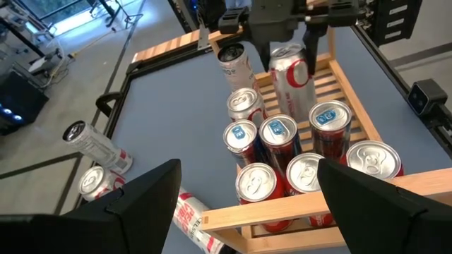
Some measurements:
Vertical gripper aim correction toward the silver can at 101,180 (wrist cam): down
fingertip-to-silver can at 101,180 lateral offset: left 242 millimeters
gripper advance to level with the silver-topped can at 330,113: 198 millimeters
the silver-topped can at 330,113 lateral side vs the fingertips: right
forward gap from the fingertips along the tool axis to the silver can at 101,180: 260 millimeters
